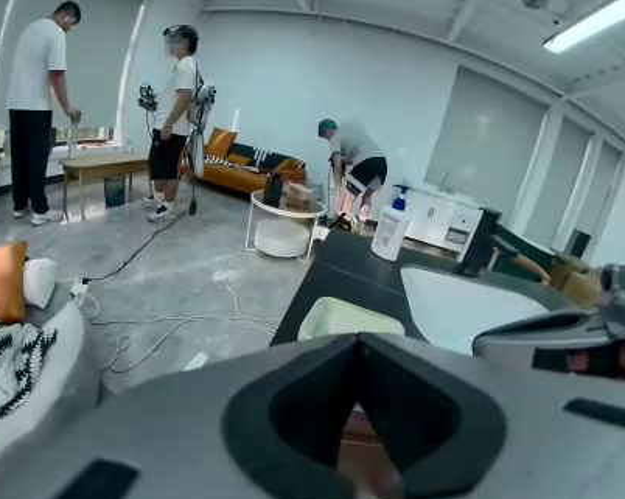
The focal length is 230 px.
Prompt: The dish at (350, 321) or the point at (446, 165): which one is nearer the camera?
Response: the dish at (350, 321)

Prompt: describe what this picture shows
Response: A wide-angle view past a dark gripper into a bright room with a grey floor, where two people stand by a wooden table on the left and a third bends over near the back wall.

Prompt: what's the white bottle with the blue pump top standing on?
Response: It's standing on the dark tabletop, behind the pale green tray.

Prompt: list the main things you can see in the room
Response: Three people, an orange-brown sofa with cushions, a wooden table, a round white side table, a dark table with a pump bottle and trays, white cabinets, window blinds and cables on the floor.

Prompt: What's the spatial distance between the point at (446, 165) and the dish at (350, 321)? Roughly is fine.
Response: about 3.1 m

